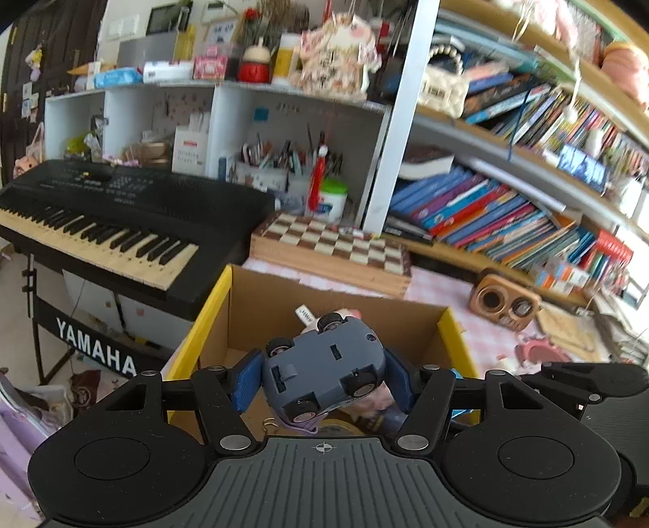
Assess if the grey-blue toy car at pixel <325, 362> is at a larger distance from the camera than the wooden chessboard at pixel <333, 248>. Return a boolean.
False
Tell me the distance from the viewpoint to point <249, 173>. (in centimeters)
73.4 cm
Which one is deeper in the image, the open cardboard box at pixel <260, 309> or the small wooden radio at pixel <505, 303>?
The small wooden radio
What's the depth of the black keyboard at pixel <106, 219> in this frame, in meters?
0.497 m
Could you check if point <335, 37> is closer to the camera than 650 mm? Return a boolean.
True
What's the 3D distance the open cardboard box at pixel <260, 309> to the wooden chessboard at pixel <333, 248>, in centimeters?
24.7 cm
